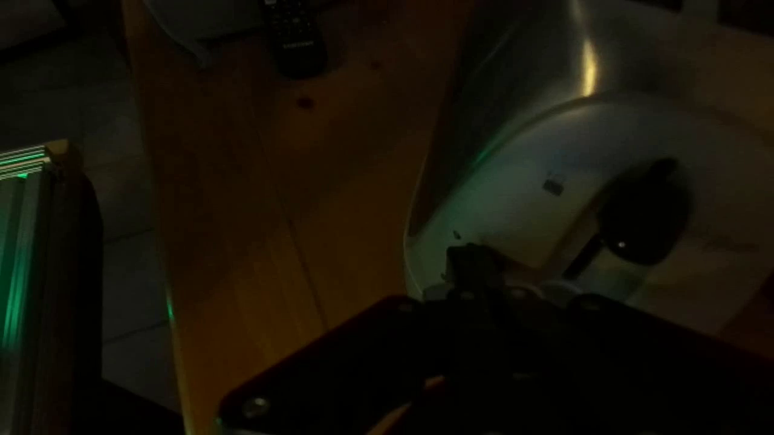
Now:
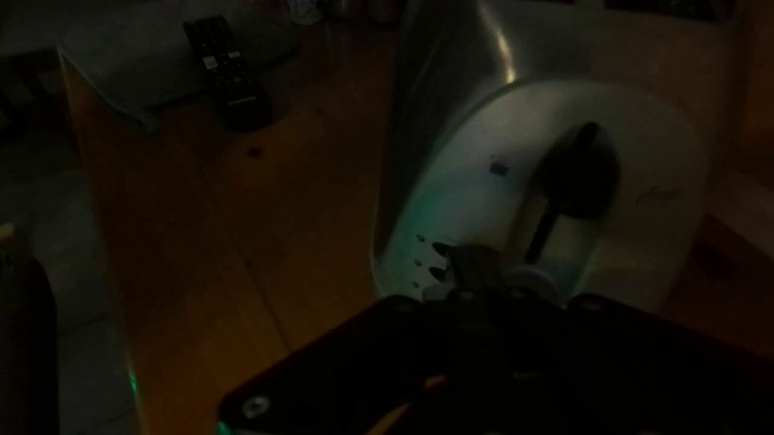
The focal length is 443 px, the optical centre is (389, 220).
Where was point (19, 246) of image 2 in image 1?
[70, 163]
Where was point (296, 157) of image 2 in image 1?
[347, 113]
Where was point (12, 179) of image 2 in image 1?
[66, 85]
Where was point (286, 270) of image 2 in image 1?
[325, 233]
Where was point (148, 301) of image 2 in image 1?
[189, 245]
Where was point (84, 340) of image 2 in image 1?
[125, 249]
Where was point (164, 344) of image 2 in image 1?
[202, 291]
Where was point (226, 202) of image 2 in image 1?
[272, 153]
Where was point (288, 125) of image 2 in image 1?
[343, 76]
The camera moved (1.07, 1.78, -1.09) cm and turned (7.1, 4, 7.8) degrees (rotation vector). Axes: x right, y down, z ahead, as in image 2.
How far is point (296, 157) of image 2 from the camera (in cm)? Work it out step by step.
Match in image 1: (347, 113)
Lens distortion: small
With the camera's turn undone = (347, 113) rotated by (-7.1, -4, -7.8) degrees = (306, 177)
Parallax in y = 177 - 157 = 20 px
Pixels from centre = 177 - 220 = -43 px
Depth = (focal length × move down - pixels from centre × move ahead) / parallax = (443 × 1.78 - (-43) × (-1.09)) / 20 = (788.54 - 46.87) / 20 = 741.67 / 20 = 37.1 cm
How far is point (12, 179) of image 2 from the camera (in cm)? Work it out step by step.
Match in image 1: (66, 85)
Lens distortion: small
With the camera's turn undone = (66, 85) rotated by (-7.1, -4, -7.8) degrees = (12, 185)
Parallax in y = 185 - 179 = 6 px, too small to triangulate
Estimated depth ≈ 159.8 cm
